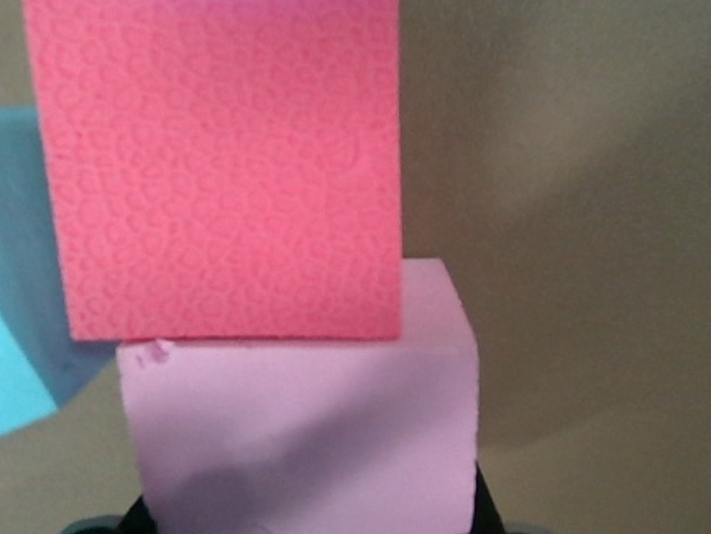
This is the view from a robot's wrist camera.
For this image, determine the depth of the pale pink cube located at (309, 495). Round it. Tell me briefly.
Around 12 cm.
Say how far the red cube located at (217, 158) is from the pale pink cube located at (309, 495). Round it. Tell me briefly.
Looks like 6 cm.
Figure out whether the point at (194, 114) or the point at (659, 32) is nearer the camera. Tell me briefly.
The point at (194, 114) is in front.
